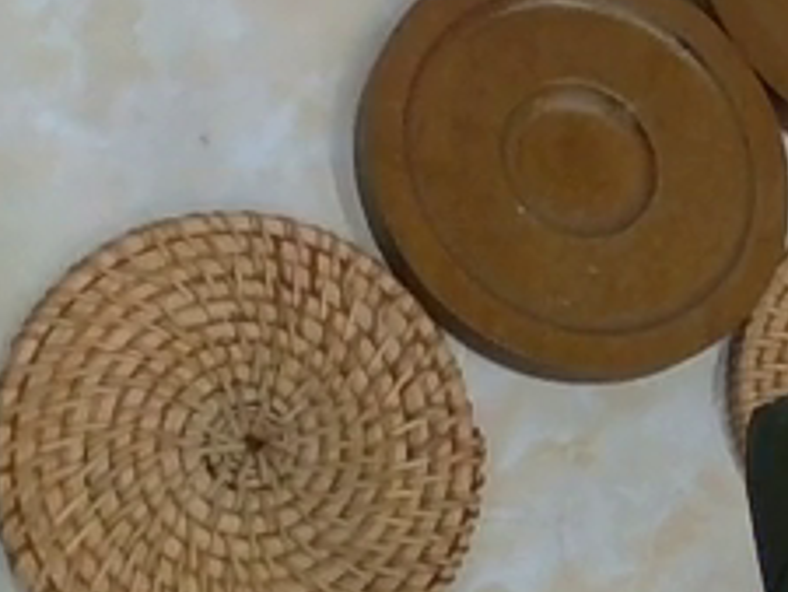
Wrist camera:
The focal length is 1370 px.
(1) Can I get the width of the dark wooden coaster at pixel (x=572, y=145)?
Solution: 0.109 m.
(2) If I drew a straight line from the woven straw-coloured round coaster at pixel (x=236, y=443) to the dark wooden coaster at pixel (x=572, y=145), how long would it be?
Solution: 0.111 m.
